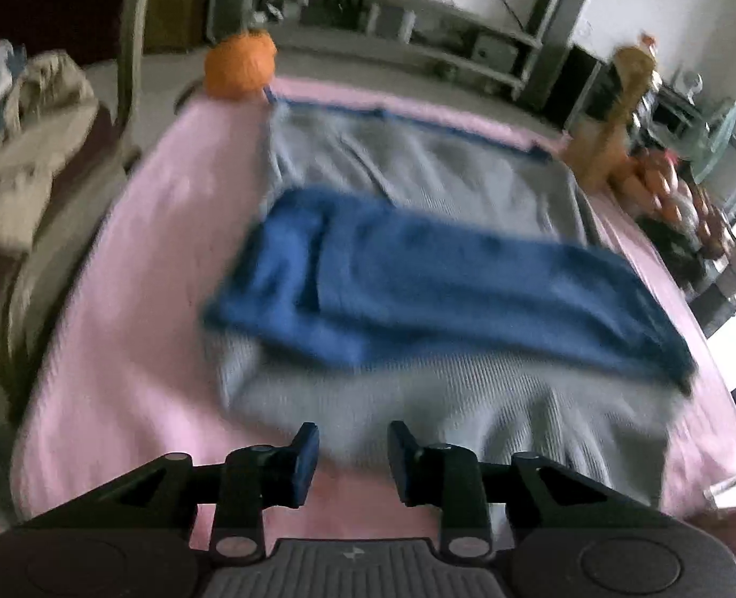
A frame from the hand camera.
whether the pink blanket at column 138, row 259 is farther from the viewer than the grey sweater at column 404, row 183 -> No
